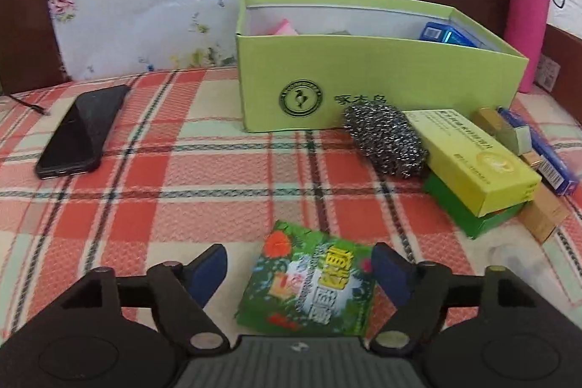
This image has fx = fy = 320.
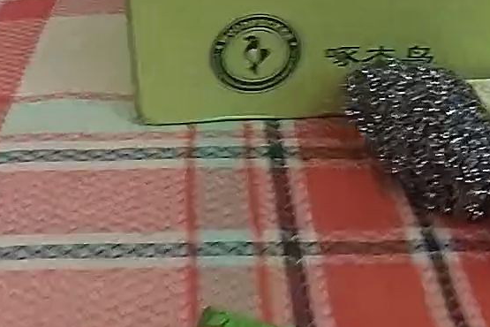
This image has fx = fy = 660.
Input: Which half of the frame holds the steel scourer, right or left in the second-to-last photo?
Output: right
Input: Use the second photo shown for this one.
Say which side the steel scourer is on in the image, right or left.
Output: right
